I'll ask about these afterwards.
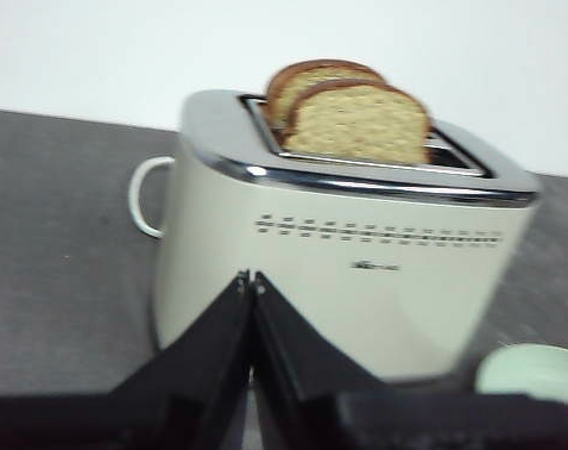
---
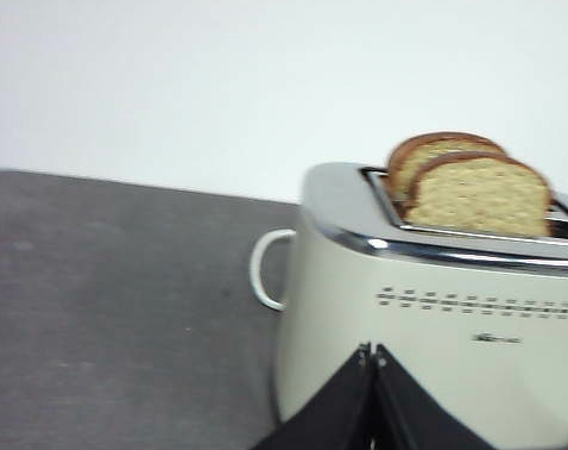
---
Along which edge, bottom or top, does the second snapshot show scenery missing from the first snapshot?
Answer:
top
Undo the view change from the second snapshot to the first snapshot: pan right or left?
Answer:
left
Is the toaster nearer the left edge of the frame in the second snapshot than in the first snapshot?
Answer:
no
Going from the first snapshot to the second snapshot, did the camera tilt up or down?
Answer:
up
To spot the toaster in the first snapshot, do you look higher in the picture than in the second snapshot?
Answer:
yes
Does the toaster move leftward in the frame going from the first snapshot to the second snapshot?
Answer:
no
